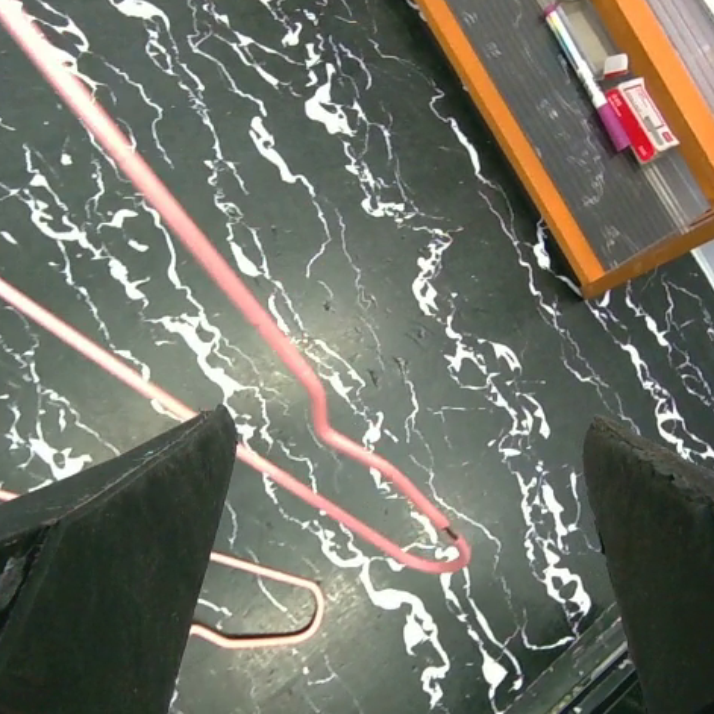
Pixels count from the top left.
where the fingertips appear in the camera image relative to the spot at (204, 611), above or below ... above
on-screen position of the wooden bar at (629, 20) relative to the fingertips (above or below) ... above
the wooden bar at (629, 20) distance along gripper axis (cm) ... 27
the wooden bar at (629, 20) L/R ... right
